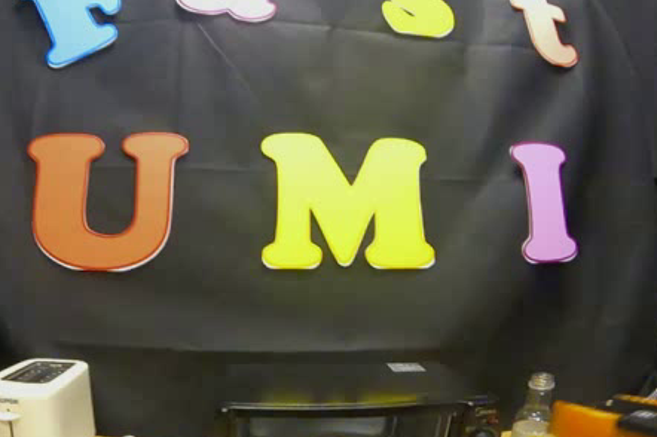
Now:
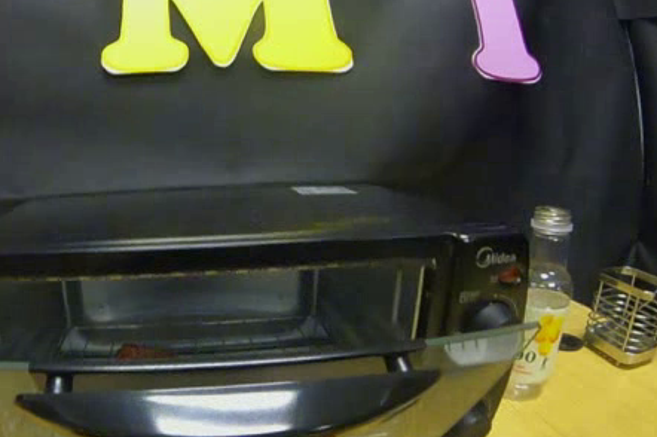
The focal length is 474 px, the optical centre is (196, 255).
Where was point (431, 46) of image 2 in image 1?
[493, 241]
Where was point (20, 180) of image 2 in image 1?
[202, 336]
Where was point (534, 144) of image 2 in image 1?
[569, 305]
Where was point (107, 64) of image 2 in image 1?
[266, 261]
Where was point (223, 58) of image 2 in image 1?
[345, 259]
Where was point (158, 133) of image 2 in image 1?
[300, 310]
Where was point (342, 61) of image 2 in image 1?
[426, 260]
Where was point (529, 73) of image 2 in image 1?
[567, 253]
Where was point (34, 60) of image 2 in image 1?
[213, 248]
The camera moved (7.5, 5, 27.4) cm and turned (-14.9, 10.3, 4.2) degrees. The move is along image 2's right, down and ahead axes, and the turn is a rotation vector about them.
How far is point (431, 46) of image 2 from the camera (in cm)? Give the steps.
Match in image 1: (493, 241)
Lens distortion: too large to triangulate
Depth ≈ 53.8 cm
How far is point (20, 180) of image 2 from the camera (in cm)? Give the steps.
Match in image 1: (202, 336)
Lens distortion: too large to triangulate
Depth ≈ 51.2 cm
